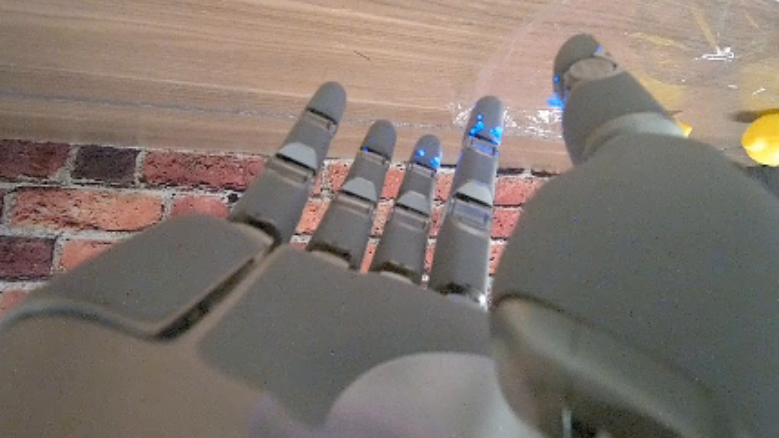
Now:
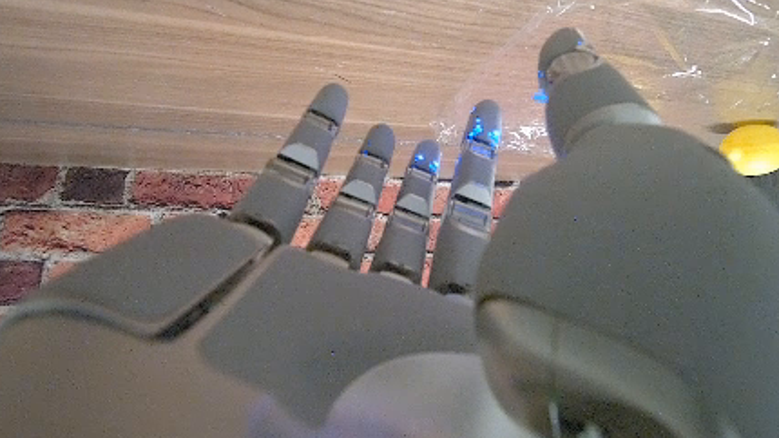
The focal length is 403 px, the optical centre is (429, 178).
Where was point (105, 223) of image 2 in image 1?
[116, 201]
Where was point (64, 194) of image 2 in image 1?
[75, 172]
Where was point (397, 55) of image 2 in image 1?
[420, 30]
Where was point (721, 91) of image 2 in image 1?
[751, 76]
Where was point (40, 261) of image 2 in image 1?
[52, 238]
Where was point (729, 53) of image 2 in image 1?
[766, 36]
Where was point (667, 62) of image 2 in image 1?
[700, 43]
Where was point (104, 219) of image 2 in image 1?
[115, 198]
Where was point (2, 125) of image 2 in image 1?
[14, 99]
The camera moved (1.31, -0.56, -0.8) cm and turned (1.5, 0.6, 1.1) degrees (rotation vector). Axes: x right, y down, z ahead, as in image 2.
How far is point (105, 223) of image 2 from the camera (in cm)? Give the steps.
Match in image 1: (116, 201)
Lens distortion: small
Without the rotation = (116, 201) rotated by (-1.5, -0.6, -1.1) degrees = (109, 218)
Parallax in y = 218 - 223 = -5 px, too small to triangulate
Estimated depth ≈ 64.7 cm
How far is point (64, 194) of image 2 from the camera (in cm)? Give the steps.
Match in image 1: (75, 172)
Lens distortion: small
Without the rotation = (75, 172) rotated by (-1.5, -0.6, -1.1) degrees = (67, 189)
Parallax in y = 189 - 194 = -5 px, too small to triangulate
Estimated depth ≈ 63.5 cm
